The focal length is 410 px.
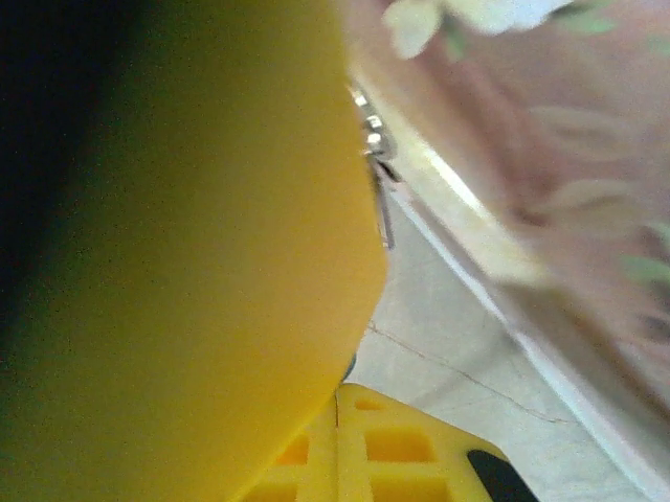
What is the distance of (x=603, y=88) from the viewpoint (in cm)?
12.8

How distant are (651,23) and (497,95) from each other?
4.7 centimetres

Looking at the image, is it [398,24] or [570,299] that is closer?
[570,299]

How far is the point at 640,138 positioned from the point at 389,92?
79 millimetres

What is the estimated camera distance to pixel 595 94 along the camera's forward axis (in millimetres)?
128

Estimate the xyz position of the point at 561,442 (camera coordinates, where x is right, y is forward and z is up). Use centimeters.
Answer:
(6.9, 12.2, -5.7)

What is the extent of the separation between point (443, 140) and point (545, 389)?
0.278ft

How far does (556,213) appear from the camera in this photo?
129mm

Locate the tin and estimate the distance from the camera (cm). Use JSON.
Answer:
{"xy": [544, 157], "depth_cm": 13.1}

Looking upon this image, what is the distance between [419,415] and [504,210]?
8.0 cm

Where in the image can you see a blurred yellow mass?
(188, 261)

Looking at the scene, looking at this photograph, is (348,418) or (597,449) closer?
(348,418)

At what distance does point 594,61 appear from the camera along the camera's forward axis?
12.9 centimetres

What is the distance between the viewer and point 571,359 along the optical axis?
122 millimetres

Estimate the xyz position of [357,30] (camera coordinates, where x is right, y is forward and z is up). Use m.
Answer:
(0.010, 0.147, 0.080)

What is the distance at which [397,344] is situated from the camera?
0.439 feet

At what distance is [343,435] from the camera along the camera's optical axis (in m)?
0.069

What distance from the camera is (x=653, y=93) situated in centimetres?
12.4
